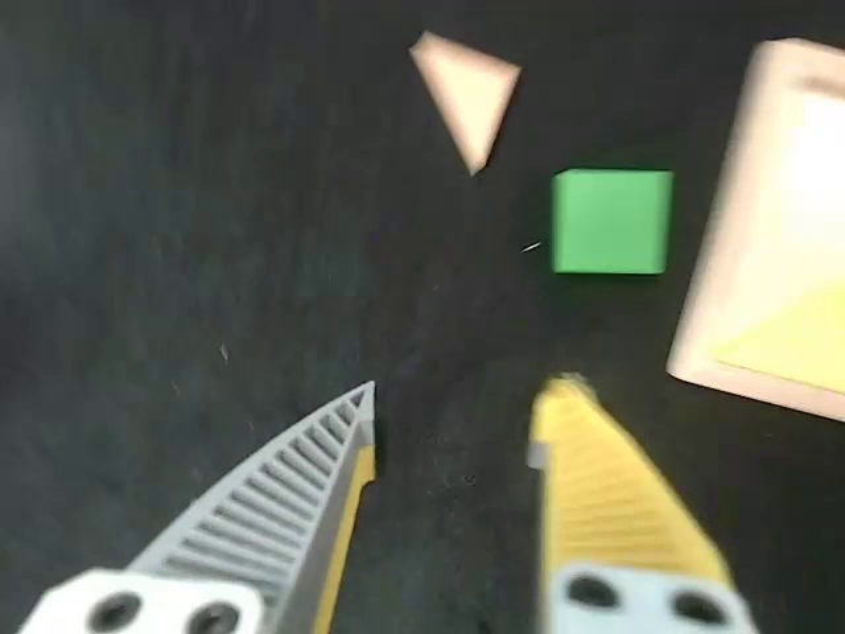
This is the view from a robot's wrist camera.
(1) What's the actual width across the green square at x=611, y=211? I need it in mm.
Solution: 42mm
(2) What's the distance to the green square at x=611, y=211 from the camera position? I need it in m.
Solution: 0.212m
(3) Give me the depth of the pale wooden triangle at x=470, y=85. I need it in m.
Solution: 0.211m
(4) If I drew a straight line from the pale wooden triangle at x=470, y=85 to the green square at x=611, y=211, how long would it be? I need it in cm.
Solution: 6.7cm
